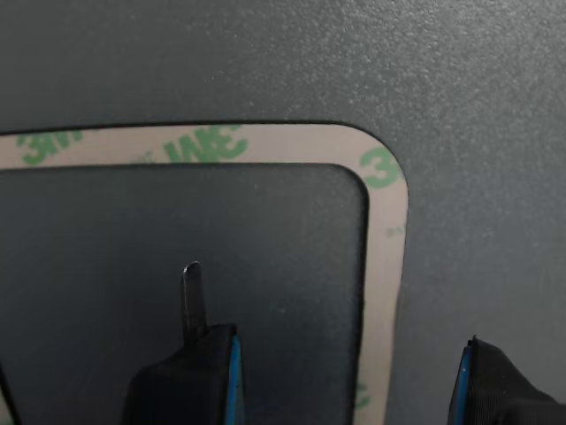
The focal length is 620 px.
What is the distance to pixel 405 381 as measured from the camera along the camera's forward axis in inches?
7.83

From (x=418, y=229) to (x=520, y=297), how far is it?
4.4 cm

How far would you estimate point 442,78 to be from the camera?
0.517 feet

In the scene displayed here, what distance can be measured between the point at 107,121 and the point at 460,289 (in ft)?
0.386

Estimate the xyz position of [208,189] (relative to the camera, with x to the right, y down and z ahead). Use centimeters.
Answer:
(-2.4, -1.0, 17.3)

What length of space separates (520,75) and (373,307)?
0.274ft

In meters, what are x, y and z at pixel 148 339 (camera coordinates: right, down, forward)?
(-0.048, 0.038, 0.196)

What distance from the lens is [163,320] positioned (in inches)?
7.57

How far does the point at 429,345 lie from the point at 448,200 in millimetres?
51

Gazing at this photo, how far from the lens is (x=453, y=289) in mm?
184

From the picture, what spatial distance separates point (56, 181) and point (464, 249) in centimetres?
12.6

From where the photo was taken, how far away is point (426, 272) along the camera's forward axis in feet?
0.597

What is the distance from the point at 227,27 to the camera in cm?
15.3

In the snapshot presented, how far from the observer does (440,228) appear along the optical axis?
17.6 centimetres

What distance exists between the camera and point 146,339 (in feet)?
0.642

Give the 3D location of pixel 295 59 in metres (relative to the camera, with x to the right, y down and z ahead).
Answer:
(0.001, -0.044, 0.157)

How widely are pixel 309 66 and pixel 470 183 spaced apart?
0.057m

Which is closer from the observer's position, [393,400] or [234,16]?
[234,16]

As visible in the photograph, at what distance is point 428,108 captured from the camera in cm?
16.1
